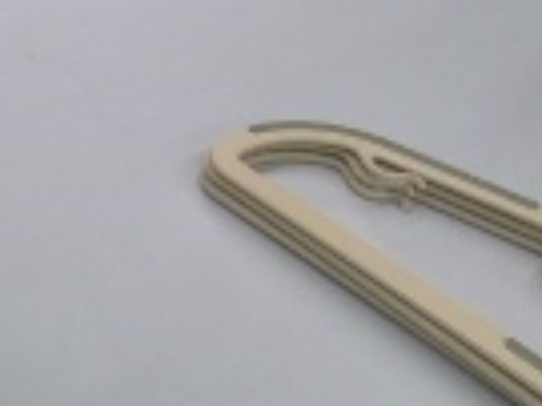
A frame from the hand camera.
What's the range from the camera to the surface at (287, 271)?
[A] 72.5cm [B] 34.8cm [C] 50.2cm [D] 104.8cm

B

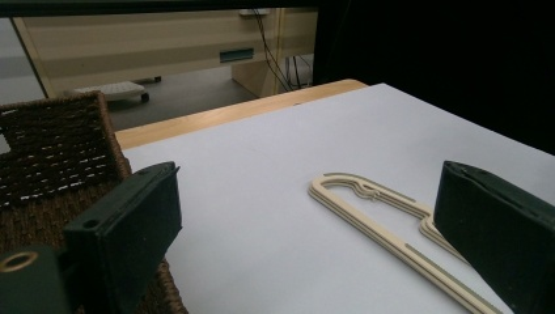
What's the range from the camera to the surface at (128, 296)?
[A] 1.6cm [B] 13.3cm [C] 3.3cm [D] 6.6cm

D

